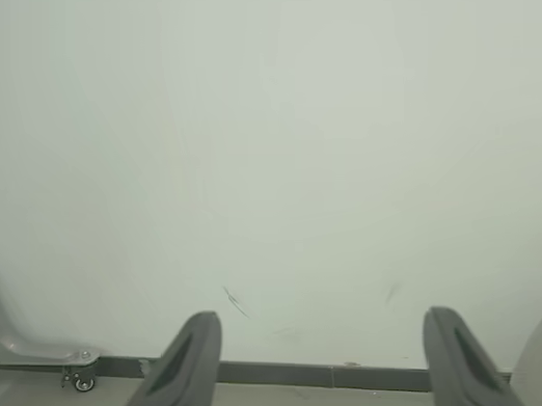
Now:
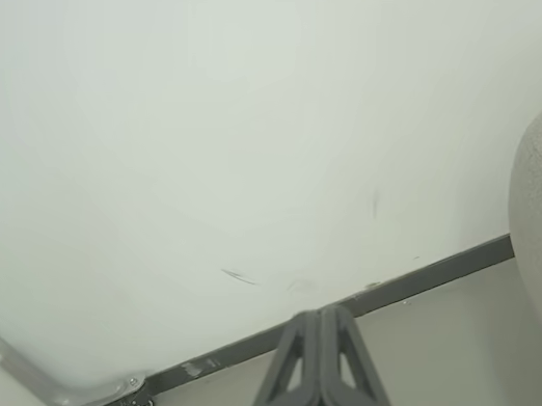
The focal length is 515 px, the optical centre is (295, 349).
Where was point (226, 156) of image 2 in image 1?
[280, 192]
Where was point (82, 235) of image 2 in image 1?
[109, 198]
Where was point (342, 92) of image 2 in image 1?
[408, 187]
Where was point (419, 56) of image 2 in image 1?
[489, 189]
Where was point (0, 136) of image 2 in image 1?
[77, 75]
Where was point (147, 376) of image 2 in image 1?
[101, 355]
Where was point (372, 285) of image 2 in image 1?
[356, 363]
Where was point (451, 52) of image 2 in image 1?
[516, 198]
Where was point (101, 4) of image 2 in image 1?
[233, 10]
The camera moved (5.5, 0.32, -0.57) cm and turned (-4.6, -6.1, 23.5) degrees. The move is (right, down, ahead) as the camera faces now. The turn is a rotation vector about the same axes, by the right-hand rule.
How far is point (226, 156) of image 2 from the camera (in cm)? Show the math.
In image 1: (280, 192)
Lens distortion: small
With the camera's turn undone = (280, 192) rotated by (4.6, 6.1, -23.5) degrees = (262, 156)
Disparity in x = 262 - 226 = 36 px
Pixels from centre = 262 - 295 = -33 px
Depth = (focal length * move right - pixels from centre * move ahead) / disparity = (515 * 5.5 - (-33) * (-0.57)) / 36 = (2832.5 - 18.81) / 36 = 2813.69 / 36 = 78.2 cm
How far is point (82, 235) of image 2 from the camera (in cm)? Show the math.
In image 1: (109, 198)
Lens distortion: small
With the camera's turn undone = (109, 198) rotated by (4.6, 6.1, -23.5) degrees = (113, 235)
Disparity in x = 113 - 82 = 31 px
Pixels from centre = 113 - 295 = -182 px
Depth = (focal length * move right - pixels from centre * move ahead) / disparity = (515 * 5.5 - (-182) * (-0.57)) / 31 = (2832.5 - 103.74) / 31 = 2728.76 / 31 = 88.0 cm
